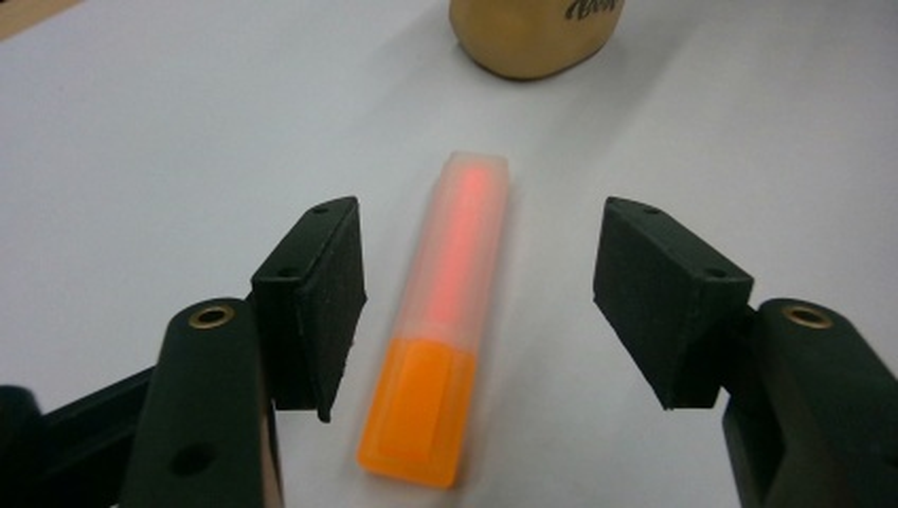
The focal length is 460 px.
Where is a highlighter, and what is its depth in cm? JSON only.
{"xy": [414, 434], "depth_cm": 11.9}
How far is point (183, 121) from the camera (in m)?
0.221
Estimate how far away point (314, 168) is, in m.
0.198
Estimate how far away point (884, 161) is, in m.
0.182
